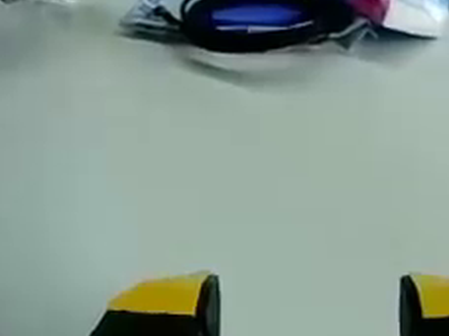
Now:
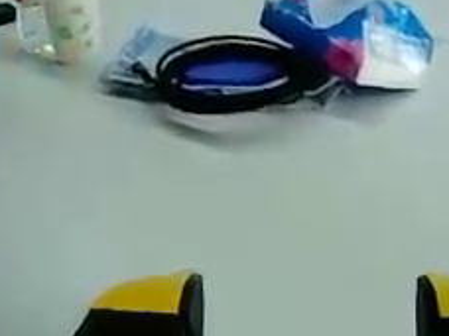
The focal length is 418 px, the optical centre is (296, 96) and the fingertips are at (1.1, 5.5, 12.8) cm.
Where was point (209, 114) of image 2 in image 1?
[234, 54]
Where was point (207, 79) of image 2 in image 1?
[231, 21]
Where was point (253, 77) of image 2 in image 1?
[277, 19]
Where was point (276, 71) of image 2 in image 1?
[301, 14]
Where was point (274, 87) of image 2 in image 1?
[299, 27]
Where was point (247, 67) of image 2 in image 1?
[271, 10]
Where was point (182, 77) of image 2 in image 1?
[206, 19]
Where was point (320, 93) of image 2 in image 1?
[344, 35]
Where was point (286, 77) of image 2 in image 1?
[311, 20]
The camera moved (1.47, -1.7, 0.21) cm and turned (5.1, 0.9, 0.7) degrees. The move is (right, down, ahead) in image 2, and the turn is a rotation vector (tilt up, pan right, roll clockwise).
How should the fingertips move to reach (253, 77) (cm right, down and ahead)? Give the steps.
Same point in image 1: (277, 19)
Lens distortion: small
With the camera's turn undone = (277, 19) rotated by (-5.1, -0.9, -0.7) degrees = (270, 57)
Shift in y = 57 - 77 = -20 px
Pixels from centre = 57 - 96 = -39 px
Depth = (focal length * move down - pixels from centre * move ahead) / shift = (418 * (-1.7) - (-39) * 0.21) / (-20) = (-710.6 - (-8.19)) / (-20) = -702.41 / (-20) = 35.1 cm
Right of the camera = (x - centre x) * depth / focal length = (253 - 296) * 35.1 / 418 = -3.6 cm
Down from the camera = (y - centre y) * depth / focal length = (77 - 96) * 35.1 / 418 = -1.6 cm
Offset = (right, down, depth) - fingertips = (-3.6, -1.6, 35.1) - (1.1, 5.5, 12.8) = (-4.7, -7.1, 22.3) cm
Between the fingers? no
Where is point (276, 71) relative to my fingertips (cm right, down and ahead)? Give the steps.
Same point in image 1: (301, 14)
Lens distortion: small
With the camera's turn undone = (301, 14) rotated by (-5.1, -0.9, -0.7) degrees = (294, 52)
Shift in y = 52 - 71 = -19 px
Pixels from centre = 52 - 96 = -44 px
Depth = (focal length * move down - pixels from centre * move ahead) / shift = (418 * (-1.7) - (-44) * 0.21) / (-19) = (-710.6 - (-9.24)) / (-19) = -701.36 / (-19) = 36.9 cm
Right of the camera = (x - centre x) * depth / focal length = (276 - 296) * 36.9 / 418 = -1.8 cm
Down from the camera = (y - centre y) * depth / focal length = (71 - 96) * 36.9 / 418 = -2.2 cm
Offset = (right, down, depth) - fingertips = (-1.8, -2.2, 36.9) - (1.1, 5.5, 12.8) = (-2.9, -7.7, 24.1) cm
Between the fingers? no
